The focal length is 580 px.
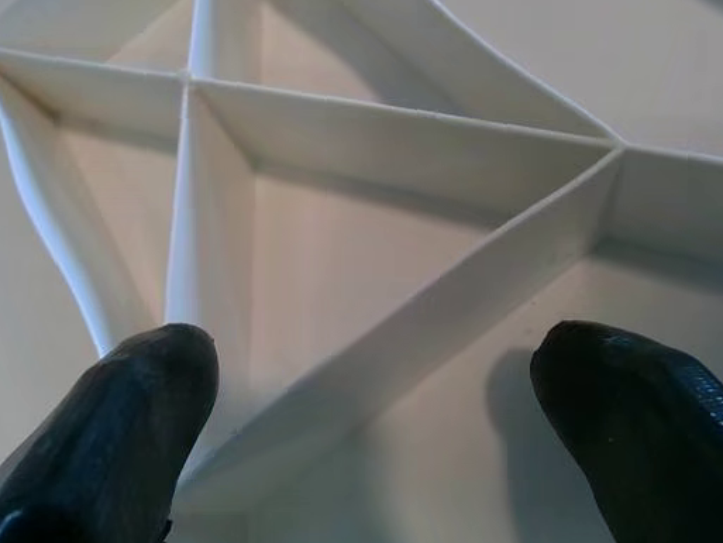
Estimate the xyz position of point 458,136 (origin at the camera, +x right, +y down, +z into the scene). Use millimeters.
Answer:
(18, -25, 108)

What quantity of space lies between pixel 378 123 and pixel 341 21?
2.15 inches

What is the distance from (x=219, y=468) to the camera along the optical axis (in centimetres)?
10.2

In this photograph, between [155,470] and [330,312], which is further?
[330,312]

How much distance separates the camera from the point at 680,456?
0.065m

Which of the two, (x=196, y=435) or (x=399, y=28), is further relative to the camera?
(x=399, y=28)

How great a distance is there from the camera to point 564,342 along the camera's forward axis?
93mm

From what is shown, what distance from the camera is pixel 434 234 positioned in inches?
4.93

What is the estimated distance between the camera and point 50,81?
16.2cm

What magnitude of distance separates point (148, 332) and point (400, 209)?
0.204 ft

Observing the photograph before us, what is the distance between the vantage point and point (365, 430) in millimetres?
113

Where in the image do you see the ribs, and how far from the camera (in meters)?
[412, 150], 0.118 meters

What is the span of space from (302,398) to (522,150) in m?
0.061

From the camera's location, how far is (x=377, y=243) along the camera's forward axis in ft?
0.425

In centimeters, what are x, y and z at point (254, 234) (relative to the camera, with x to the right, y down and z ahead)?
(-2.7, -0.9, 14.0)

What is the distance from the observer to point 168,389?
0.080 m

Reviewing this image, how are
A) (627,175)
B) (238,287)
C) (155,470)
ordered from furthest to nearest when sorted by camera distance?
(238,287) > (627,175) > (155,470)

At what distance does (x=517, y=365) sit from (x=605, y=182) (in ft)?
0.122
